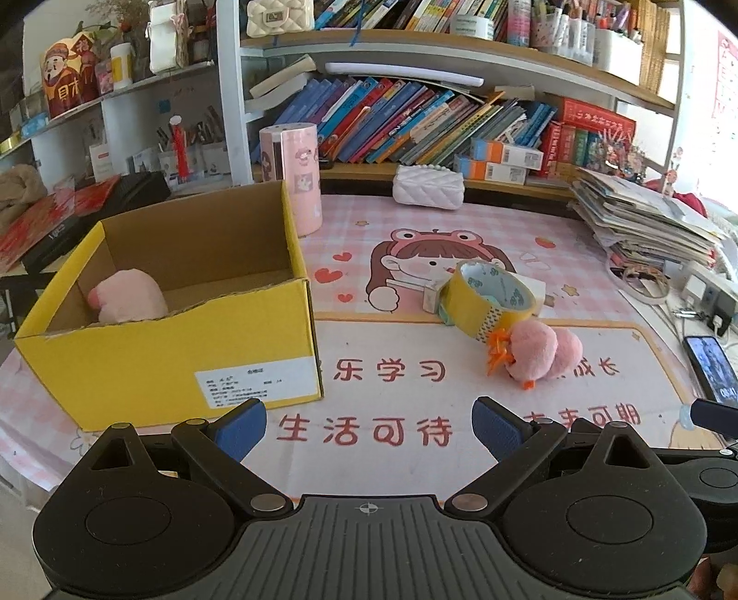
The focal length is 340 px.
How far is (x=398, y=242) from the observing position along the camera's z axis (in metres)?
0.487

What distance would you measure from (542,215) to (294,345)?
593 mm

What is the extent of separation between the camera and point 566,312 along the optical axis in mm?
369

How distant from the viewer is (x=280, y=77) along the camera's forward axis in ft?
1.775

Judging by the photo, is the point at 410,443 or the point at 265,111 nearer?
the point at 410,443

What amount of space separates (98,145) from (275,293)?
96.4 centimetres

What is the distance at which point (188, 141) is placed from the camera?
2.382ft

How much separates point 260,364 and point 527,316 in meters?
0.235

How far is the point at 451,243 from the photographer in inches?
19.29

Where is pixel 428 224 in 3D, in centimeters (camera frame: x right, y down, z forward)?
(9.3, -15.3, 53.6)

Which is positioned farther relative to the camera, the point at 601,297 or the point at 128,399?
the point at 601,297

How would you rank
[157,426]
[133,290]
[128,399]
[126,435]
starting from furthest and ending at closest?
1. [133,290]
2. [157,426]
3. [128,399]
4. [126,435]

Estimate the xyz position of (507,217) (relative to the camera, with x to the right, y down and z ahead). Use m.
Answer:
(0.252, -0.186, 0.580)

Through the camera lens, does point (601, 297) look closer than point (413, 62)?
Yes

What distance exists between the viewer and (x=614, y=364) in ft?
0.994

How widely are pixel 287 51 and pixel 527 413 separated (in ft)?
2.540

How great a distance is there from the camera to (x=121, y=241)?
0.325m

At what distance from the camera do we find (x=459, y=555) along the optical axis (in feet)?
0.148

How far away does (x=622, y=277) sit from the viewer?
0.435 metres

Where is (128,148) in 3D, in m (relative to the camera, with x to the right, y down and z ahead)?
(-0.663, -0.466, 0.684)

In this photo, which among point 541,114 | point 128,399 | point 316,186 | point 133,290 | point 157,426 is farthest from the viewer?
point 541,114

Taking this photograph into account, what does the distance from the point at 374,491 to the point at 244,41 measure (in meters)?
0.719

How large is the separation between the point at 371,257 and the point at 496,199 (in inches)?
13.86
